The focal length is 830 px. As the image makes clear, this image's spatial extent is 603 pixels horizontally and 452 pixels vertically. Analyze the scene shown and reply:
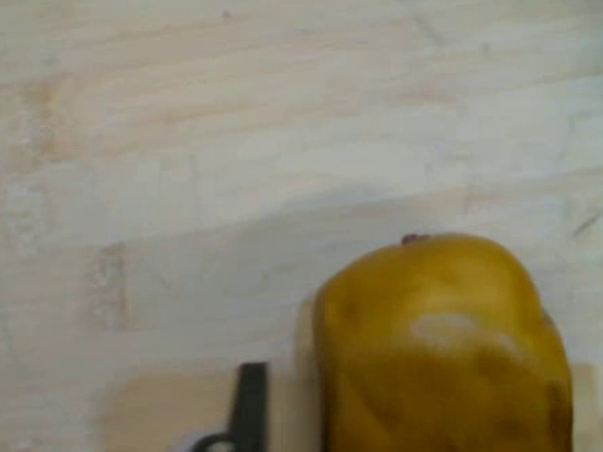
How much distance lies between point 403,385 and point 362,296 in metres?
0.021

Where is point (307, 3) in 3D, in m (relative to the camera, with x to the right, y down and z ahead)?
(0.002, -0.060, 0.226)

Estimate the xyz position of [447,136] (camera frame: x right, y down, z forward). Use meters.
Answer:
(0.039, -0.024, 0.221)

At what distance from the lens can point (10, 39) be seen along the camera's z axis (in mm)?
227

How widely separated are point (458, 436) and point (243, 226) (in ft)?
0.270

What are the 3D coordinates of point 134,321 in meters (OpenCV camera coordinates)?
(-0.044, 0.025, 0.218)

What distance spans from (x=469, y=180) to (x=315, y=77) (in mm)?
49

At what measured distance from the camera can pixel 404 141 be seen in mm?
221

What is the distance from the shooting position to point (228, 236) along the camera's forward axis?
220 mm

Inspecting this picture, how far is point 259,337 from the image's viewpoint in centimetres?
21.6

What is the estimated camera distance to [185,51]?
0.739 ft

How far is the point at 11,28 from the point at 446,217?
0.128 m

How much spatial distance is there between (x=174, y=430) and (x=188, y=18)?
0.110 meters

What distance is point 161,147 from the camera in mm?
223

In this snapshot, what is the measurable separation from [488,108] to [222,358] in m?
0.096

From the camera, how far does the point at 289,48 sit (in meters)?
0.225

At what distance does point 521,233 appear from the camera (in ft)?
0.714

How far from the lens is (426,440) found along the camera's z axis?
16.8 centimetres
